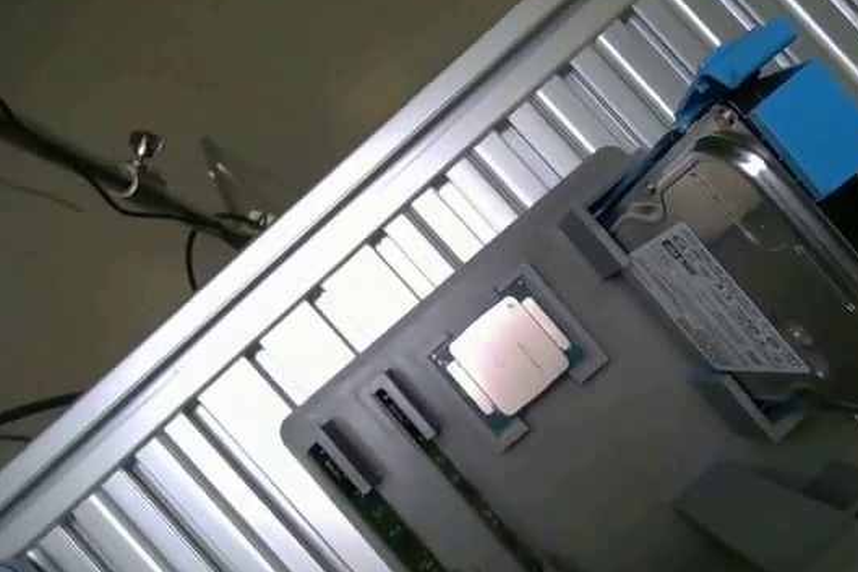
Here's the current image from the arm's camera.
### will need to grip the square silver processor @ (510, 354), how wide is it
0.050 m

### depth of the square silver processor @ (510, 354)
0.280 m

